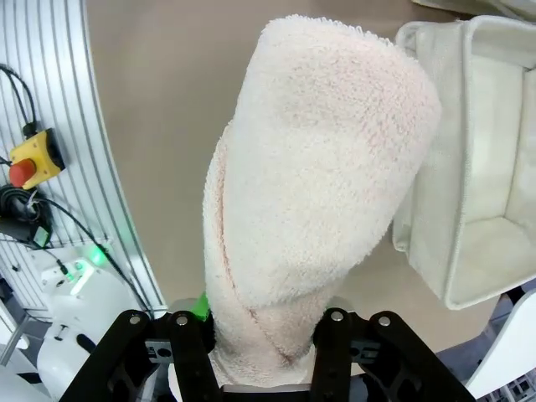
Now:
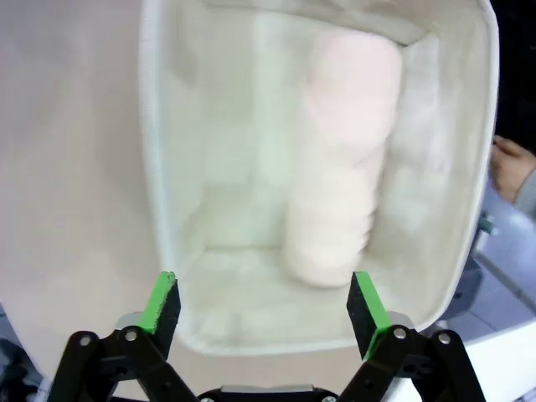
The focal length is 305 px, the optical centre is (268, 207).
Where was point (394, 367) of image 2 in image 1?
on the gripper
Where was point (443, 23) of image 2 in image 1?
out of view
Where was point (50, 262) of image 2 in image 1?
hidden
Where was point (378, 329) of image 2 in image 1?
on the gripper
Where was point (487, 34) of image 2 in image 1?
out of view
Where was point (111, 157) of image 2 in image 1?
hidden
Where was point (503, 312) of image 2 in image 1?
out of view
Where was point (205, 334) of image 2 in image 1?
[456, 296]
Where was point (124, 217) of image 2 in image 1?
hidden
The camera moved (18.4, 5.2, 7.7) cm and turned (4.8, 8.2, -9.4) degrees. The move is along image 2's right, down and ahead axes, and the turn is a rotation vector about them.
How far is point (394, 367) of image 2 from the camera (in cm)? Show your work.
Match in image 1: it moves with the camera, so can't triangulate
Estimated depth ≈ 7.7 cm
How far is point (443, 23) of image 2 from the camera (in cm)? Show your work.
Match in image 1: out of view, so can't triangulate
Estimated depth ≈ 17.8 cm
